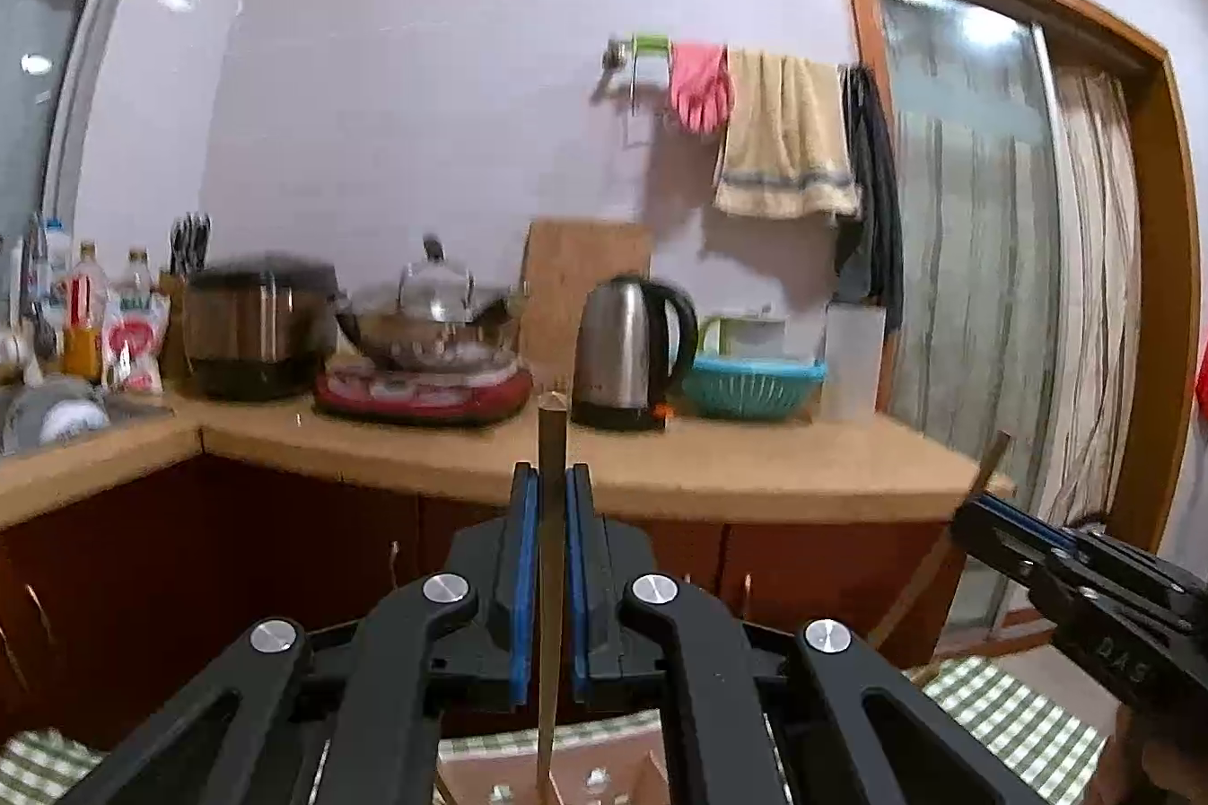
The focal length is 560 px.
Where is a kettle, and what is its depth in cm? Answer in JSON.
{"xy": [624, 375], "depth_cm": 79.4}
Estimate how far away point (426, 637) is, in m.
0.068
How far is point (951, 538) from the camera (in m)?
0.159
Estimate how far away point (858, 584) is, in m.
0.571
